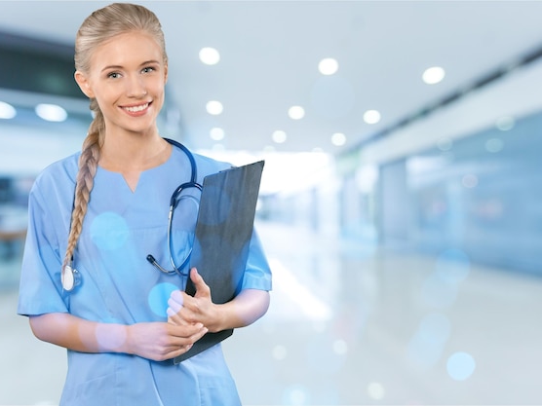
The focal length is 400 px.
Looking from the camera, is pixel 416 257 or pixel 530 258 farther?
pixel 416 257

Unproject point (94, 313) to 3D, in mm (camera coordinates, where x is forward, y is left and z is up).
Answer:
(593, 263, -164)

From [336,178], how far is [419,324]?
42.5 feet

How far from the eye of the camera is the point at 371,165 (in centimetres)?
1223

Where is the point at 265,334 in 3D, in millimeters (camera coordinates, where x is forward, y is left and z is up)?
(3259, 43, -1084)

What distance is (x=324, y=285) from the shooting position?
5352 millimetres

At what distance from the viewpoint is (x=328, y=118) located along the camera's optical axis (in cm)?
854

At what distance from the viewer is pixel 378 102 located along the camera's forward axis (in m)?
7.46

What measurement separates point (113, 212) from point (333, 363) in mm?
2345

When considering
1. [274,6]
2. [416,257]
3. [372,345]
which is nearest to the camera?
[372,345]

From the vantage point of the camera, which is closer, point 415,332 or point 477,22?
point 415,332

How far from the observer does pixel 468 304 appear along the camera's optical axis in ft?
13.7

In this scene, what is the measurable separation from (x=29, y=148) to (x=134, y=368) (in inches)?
241

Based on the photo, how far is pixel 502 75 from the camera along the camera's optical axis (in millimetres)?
6195

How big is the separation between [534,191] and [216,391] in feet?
22.7

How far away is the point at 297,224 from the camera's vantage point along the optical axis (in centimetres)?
2655

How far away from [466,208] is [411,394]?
6529mm

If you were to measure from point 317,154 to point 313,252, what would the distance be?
549 centimetres

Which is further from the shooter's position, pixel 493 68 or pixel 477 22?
pixel 493 68

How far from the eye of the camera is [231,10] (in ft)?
12.7

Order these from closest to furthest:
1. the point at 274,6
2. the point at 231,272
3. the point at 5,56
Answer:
the point at 231,272
the point at 274,6
the point at 5,56

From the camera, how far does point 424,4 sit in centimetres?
385

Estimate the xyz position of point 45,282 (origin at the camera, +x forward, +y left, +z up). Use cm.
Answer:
(58, 33, -12)
